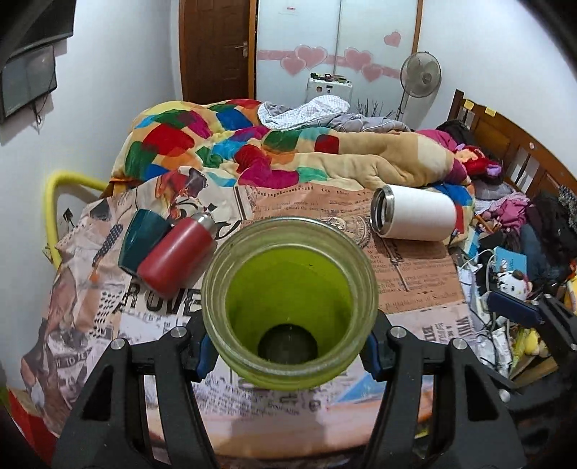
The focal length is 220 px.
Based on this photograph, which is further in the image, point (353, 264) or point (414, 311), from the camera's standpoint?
point (414, 311)

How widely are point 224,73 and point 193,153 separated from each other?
2165 mm

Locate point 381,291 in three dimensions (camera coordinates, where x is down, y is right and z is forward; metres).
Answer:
(0.081, 0.126, 0.278)

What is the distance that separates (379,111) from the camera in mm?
1837

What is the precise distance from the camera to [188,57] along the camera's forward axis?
5.833 ft

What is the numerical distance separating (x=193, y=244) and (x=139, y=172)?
482mm

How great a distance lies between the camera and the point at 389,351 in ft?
0.23

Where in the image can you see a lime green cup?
(289,307)

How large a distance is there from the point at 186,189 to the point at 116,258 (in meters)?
0.24

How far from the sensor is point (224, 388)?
0.19m

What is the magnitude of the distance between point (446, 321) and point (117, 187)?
3.184 ft

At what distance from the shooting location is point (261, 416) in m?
0.17

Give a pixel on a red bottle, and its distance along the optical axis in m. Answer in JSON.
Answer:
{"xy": [177, 256], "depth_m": 0.250}

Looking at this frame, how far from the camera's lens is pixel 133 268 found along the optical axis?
23.7 centimetres

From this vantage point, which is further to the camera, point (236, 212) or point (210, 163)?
point (210, 163)

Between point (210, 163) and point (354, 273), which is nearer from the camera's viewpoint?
point (354, 273)

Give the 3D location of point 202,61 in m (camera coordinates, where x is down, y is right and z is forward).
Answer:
(-1.981, -1.001, 1.850)

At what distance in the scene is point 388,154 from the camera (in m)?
0.62

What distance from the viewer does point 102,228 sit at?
46.5cm
